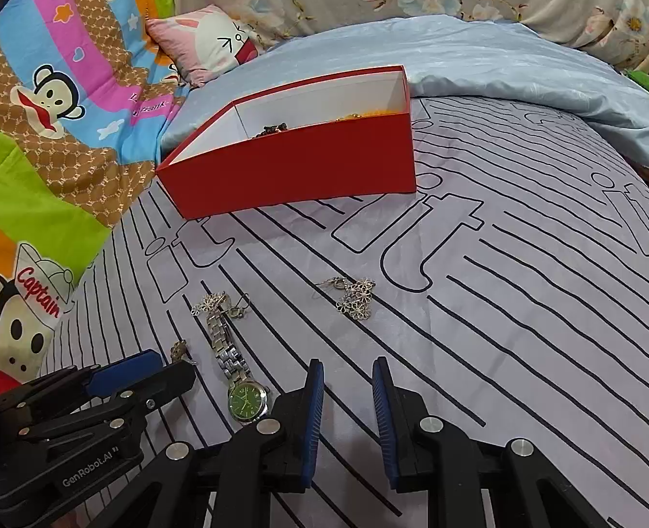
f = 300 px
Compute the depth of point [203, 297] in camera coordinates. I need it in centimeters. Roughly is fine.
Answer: 21
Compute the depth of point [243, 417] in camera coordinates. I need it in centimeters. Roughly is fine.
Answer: 14
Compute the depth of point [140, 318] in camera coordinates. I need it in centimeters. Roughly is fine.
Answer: 22
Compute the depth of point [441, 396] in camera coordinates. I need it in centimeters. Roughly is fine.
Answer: 12
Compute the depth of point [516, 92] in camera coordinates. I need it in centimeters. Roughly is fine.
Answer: 30
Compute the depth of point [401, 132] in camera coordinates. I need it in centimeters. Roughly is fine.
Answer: 18
